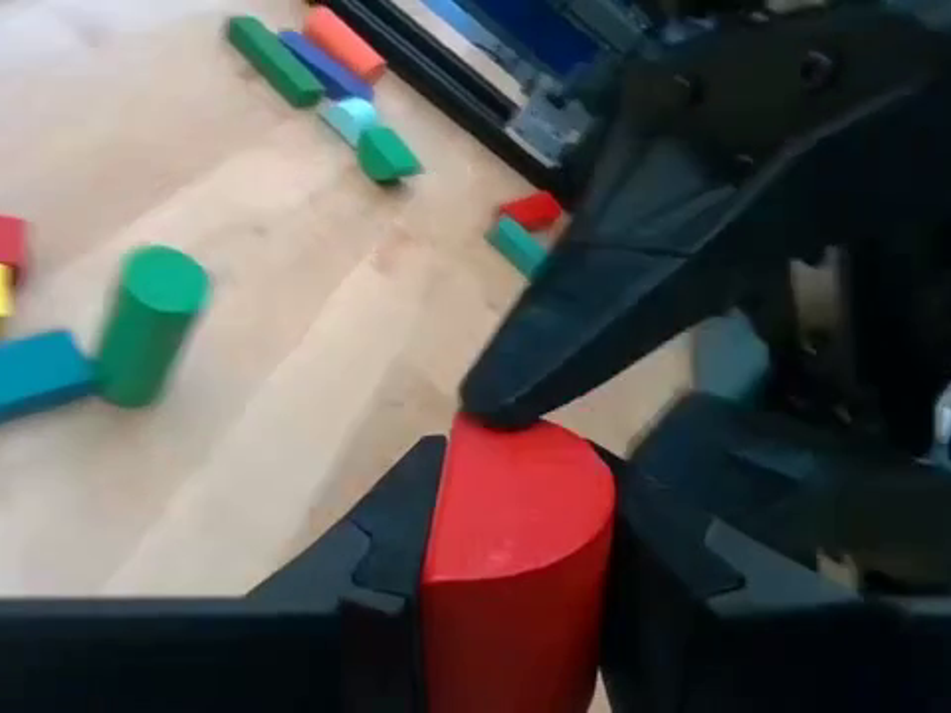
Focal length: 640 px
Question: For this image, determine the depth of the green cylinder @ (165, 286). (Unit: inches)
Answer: 8.6 in, roughly.

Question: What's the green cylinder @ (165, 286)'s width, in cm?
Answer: The green cylinder @ (165, 286): about 2.5 cm.

